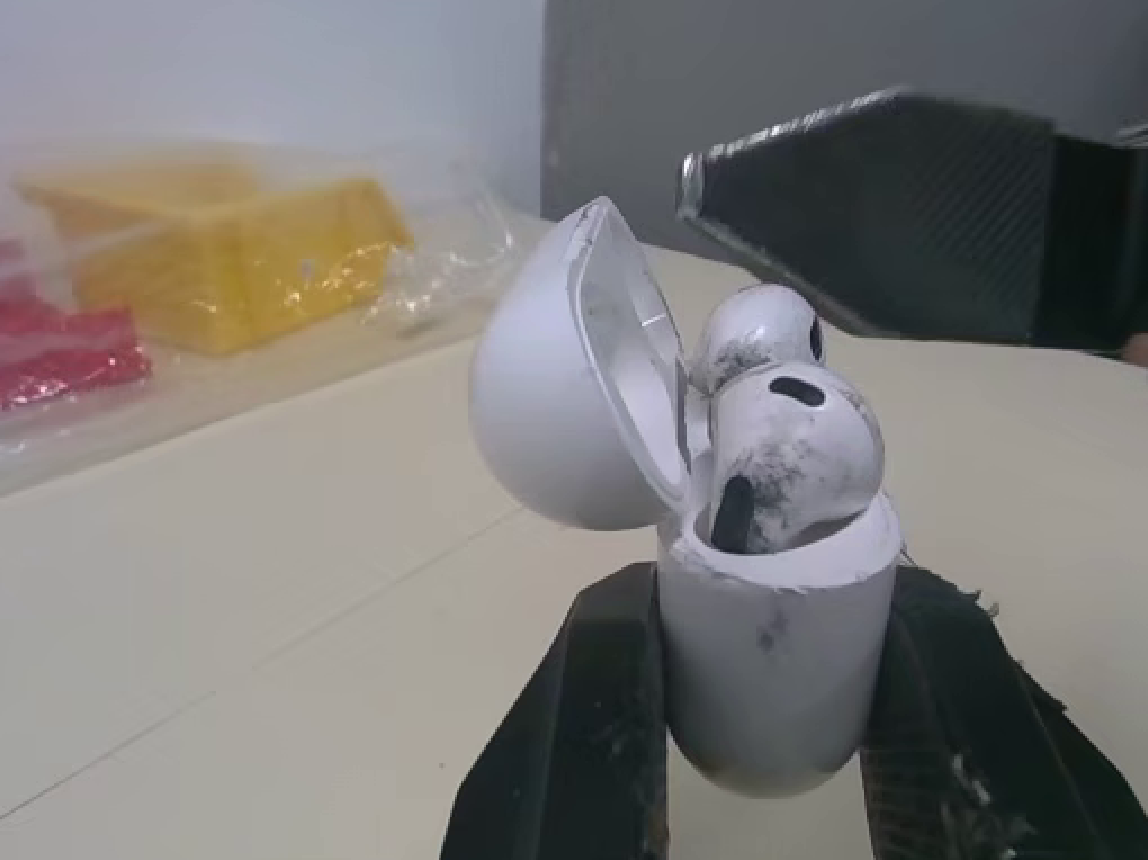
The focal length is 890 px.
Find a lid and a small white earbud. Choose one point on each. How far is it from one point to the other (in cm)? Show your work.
Lid: at (577, 386), depth: about 6.5 cm
Small white earbud: at (797, 433), depth: about 6.9 cm
Difference in the image plane: about 1.7 cm
Depth difference = 6.9 - 6.5 = 0.4 cm
Distance = sqrt(difference in the image plane^2 + depth difference^2) = sqrt(1.7^2 + 0.4^2) = 1.7 cm
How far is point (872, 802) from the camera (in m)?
0.08
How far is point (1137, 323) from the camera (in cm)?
11.8
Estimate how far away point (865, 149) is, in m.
0.09
